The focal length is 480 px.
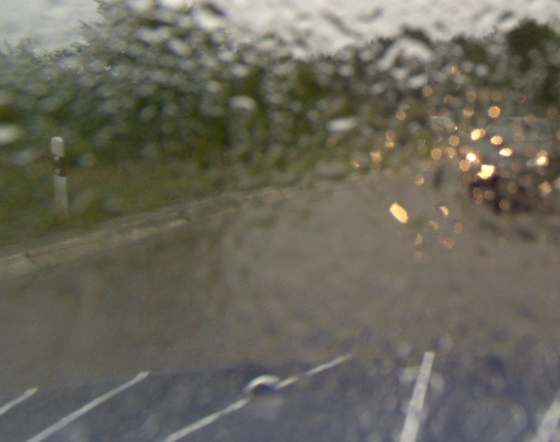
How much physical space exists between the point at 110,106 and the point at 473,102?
60.9 meters

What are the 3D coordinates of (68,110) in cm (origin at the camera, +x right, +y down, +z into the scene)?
(-486, -279, 1338)

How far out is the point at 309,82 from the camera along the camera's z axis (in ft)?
78.3

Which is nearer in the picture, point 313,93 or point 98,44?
point 98,44

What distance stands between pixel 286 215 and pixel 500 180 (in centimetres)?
372

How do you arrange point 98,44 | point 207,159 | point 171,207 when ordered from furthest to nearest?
1. point 207,159
2. point 98,44
3. point 171,207

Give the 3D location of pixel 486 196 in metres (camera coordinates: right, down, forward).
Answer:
(3.82, -0.33, 8.44)

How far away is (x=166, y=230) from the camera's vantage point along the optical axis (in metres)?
7.28

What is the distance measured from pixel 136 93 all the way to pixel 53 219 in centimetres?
745

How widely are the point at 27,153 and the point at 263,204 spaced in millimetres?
5393

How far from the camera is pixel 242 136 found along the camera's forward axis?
63.0 ft

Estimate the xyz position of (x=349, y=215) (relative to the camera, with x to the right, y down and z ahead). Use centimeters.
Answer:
(113, -6, 781)

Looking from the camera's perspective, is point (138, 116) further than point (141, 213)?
Yes

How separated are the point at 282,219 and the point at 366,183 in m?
3.21

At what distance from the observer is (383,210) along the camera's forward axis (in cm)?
802

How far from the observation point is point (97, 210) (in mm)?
7220

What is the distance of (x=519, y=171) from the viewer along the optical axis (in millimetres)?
7637

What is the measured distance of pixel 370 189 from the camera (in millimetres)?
10370

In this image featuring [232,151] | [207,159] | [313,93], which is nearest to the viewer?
[207,159]

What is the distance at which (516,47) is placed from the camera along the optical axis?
45.3m

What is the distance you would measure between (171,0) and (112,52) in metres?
2.14

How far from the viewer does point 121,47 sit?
45.2 ft

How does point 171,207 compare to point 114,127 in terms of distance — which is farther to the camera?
point 114,127
